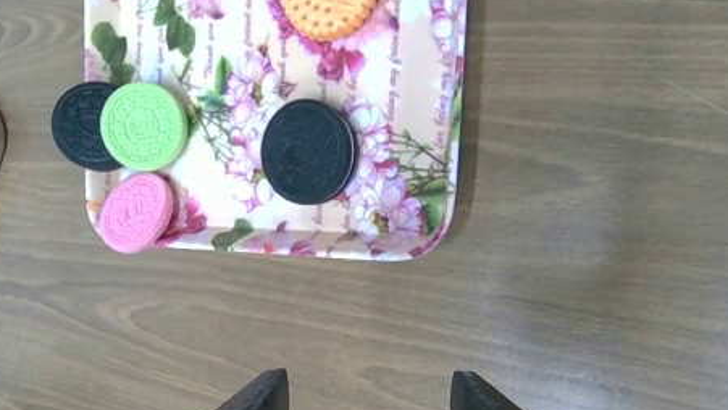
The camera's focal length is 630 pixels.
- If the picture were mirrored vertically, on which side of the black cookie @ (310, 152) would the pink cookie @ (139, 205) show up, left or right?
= left
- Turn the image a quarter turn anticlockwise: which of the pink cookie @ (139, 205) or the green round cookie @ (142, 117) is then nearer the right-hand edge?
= the pink cookie
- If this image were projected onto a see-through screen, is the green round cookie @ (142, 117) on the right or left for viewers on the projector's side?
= left
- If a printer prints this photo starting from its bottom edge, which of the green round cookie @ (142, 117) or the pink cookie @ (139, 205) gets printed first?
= the pink cookie
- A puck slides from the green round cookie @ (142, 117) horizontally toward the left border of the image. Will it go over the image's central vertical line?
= no
